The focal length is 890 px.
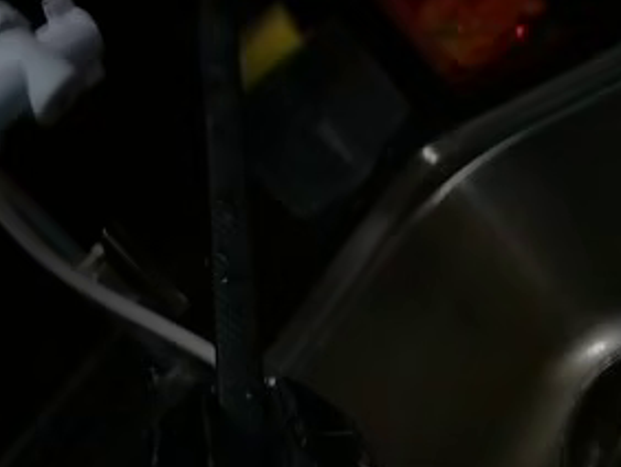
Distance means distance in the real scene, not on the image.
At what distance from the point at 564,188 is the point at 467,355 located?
0.135 metres

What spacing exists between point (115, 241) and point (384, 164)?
0.254m

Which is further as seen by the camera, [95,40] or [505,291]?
[505,291]

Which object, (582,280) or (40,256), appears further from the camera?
(582,280)

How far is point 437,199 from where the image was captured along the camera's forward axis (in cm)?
66.7

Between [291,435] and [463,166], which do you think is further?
[463,166]

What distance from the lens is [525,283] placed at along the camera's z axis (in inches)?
26.60

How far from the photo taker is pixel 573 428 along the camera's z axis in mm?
470

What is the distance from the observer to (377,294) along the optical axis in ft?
2.053

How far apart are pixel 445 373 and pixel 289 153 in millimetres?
207

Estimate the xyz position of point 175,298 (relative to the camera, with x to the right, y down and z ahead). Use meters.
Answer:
(-0.086, 0.042, 0.549)

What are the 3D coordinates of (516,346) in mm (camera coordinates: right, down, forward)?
(150, 86, 676)

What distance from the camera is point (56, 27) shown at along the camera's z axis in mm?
417

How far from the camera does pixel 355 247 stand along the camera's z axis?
651 mm

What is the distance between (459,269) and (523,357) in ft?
0.276

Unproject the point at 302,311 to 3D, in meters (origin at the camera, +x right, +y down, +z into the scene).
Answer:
(-0.006, 0.055, 0.610)

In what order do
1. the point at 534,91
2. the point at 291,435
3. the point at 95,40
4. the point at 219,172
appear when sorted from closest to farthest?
1. the point at 291,435
2. the point at 219,172
3. the point at 95,40
4. the point at 534,91

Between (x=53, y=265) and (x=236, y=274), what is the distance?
1.303 feet

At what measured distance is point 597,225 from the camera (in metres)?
0.655

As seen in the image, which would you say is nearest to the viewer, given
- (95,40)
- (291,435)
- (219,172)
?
(291,435)

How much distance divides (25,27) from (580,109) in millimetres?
375

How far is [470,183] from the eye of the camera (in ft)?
2.187

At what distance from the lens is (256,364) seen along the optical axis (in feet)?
0.338
